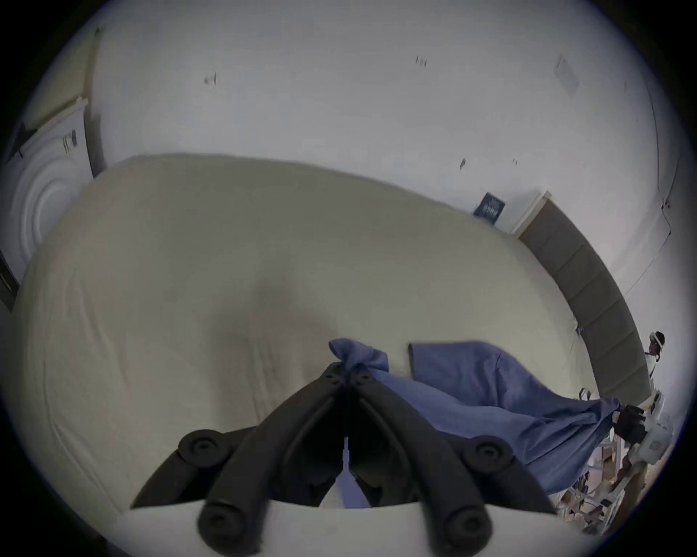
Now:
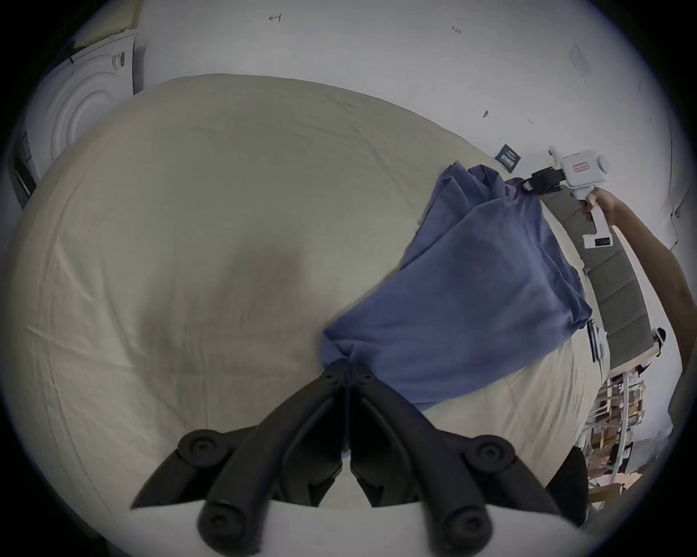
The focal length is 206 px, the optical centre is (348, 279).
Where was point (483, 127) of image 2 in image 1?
[460, 179]
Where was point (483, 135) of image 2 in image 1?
[460, 187]
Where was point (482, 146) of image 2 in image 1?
[459, 202]
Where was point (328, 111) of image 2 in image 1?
[234, 249]
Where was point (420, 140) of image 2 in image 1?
[355, 258]
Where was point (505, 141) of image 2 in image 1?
[487, 189]
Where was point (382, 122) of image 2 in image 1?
[305, 244]
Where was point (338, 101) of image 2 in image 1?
[262, 210]
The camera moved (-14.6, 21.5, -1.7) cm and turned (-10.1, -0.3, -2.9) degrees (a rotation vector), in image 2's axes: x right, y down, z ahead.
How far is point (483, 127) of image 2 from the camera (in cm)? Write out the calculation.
In image 1: (460, 179)
Lens distortion: too large to triangulate
Depth by eye ~ 68.1 cm
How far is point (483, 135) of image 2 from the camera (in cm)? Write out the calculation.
In image 1: (460, 187)
Lens distortion: too large to triangulate
Depth by eye ~ 71.4 cm
